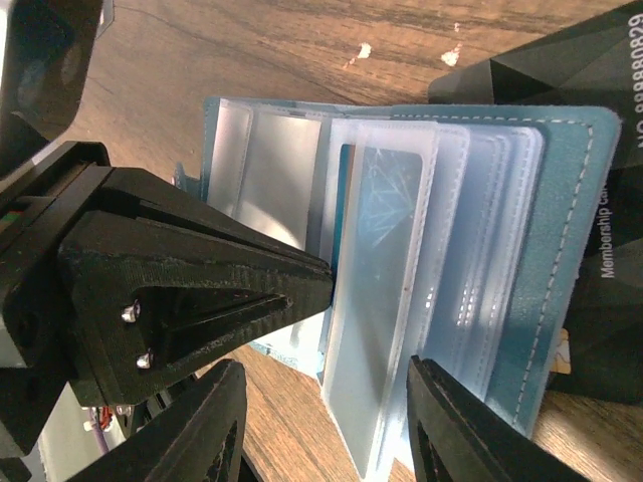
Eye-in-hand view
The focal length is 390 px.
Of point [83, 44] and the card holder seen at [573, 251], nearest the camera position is the card holder seen at [573, 251].
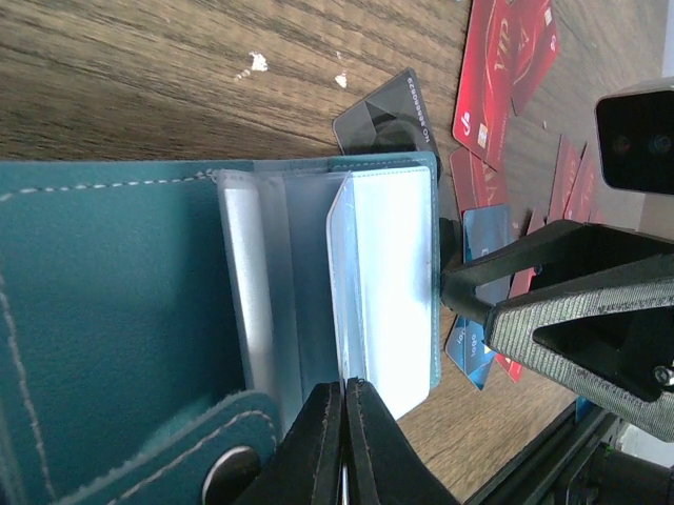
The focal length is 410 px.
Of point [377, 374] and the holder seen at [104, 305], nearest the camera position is the holder seen at [104, 305].
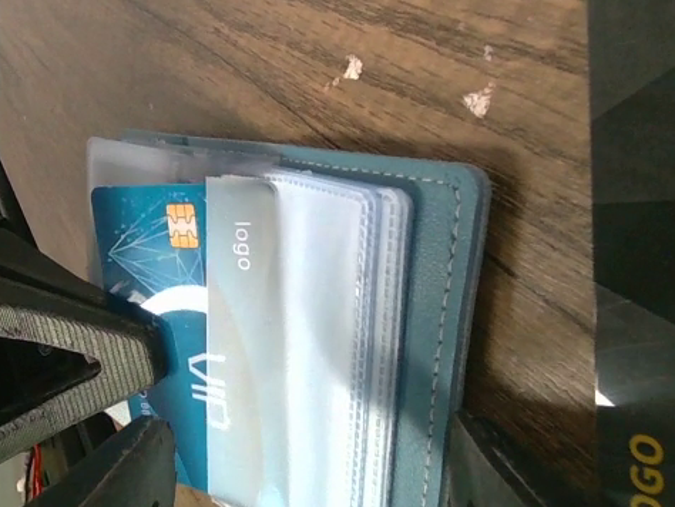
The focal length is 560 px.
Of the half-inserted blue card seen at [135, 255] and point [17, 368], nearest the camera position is the half-inserted blue card seen at [135, 255].
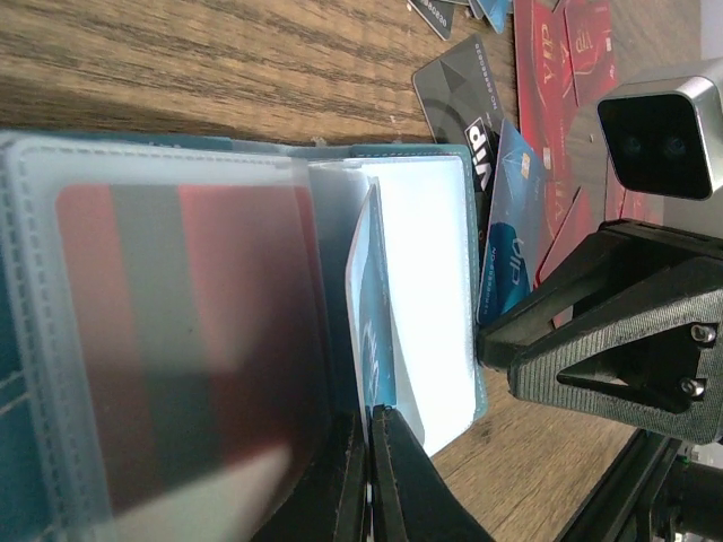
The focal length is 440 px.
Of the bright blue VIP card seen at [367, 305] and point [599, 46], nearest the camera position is the bright blue VIP card seen at [367, 305].
